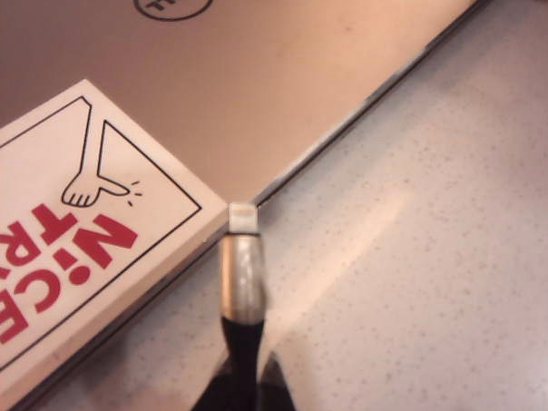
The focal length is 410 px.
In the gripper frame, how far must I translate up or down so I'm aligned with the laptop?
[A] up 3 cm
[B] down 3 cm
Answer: A
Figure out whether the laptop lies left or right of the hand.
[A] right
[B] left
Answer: B
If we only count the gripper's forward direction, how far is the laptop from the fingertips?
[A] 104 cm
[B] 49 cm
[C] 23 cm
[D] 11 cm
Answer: D
